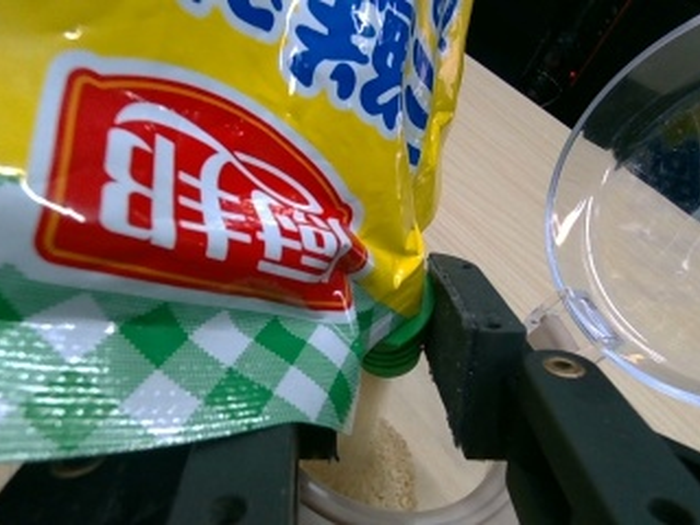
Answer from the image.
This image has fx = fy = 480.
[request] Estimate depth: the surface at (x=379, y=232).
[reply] About 80 mm from the camera.
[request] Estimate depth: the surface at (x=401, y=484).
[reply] About 185 mm from the camera.
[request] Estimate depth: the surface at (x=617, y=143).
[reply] About 118 mm from the camera.
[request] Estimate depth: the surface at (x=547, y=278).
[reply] About 312 mm from the camera.
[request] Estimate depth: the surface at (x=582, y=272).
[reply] About 121 mm from the camera.
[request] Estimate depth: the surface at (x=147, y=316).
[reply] About 57 mm from the camera.
